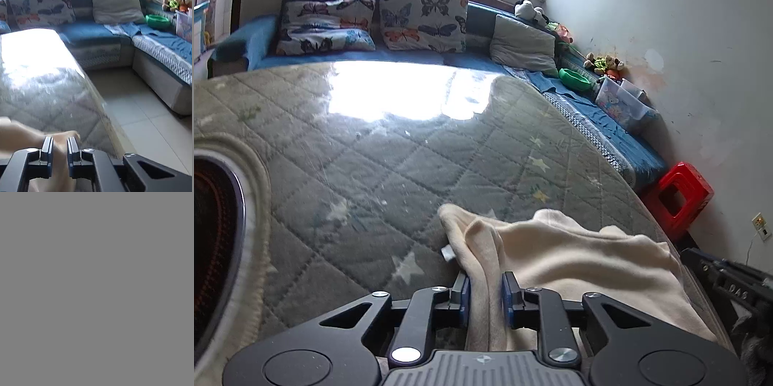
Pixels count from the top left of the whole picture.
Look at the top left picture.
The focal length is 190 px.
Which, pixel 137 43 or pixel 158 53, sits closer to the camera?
pixel 158 53

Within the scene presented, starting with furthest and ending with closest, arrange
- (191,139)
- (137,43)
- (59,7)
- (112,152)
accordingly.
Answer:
(59,7)
(137,43)
(191,139)
(112,152)

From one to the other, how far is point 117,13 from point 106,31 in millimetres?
415

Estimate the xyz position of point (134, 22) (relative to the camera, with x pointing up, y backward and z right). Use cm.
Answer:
(74.6, -183.6, 41.9)

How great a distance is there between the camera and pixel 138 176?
0.232 ft

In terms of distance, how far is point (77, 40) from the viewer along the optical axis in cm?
143.0

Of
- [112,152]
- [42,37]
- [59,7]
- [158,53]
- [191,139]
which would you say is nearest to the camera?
[112,152]

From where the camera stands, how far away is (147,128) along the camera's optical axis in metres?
1.17

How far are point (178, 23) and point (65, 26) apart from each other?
3.516ft

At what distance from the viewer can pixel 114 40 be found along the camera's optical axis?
1.52 m

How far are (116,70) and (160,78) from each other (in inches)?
19.43

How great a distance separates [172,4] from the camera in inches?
68.23

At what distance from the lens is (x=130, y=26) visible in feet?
5.61

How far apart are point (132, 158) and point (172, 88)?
1245 mm

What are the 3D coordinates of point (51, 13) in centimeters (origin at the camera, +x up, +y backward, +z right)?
(79.0, -167.4, -40.3)

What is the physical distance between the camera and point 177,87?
3.862 ft

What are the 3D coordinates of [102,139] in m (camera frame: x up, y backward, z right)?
(-0.050, -0.218, 0.008)

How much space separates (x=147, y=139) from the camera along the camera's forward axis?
1.09 metres

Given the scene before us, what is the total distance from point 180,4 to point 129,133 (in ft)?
4.70

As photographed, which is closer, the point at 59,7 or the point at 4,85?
the point at 4,85

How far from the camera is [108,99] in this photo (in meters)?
1.37

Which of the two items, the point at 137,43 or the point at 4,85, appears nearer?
the point at 4,85

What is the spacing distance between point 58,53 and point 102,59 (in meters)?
1.20
